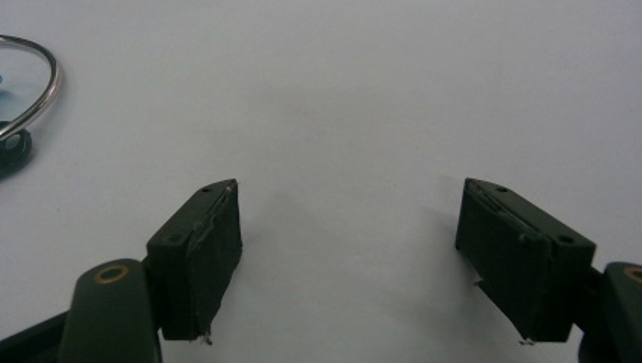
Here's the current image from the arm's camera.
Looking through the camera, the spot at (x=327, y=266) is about 4.1in away.
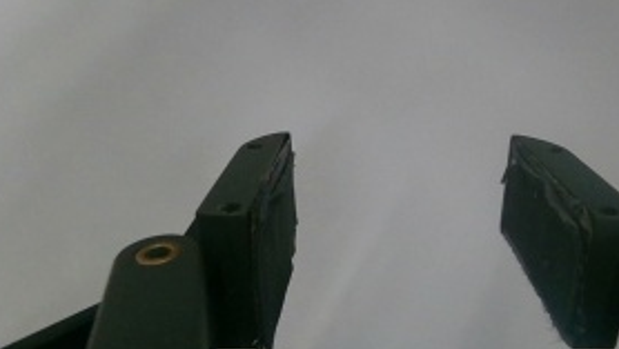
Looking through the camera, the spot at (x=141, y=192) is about 7.6in away.
